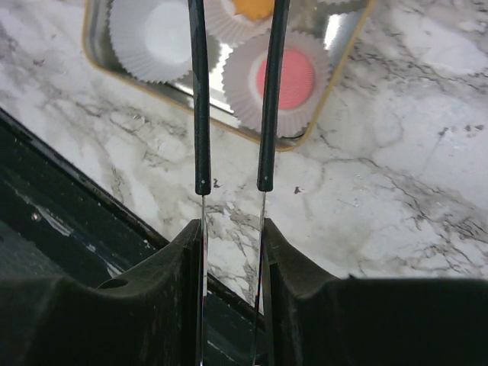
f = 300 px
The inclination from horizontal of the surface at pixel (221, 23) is 47°.
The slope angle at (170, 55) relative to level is 7°.
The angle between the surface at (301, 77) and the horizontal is 17°.
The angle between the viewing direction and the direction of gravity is 24°.
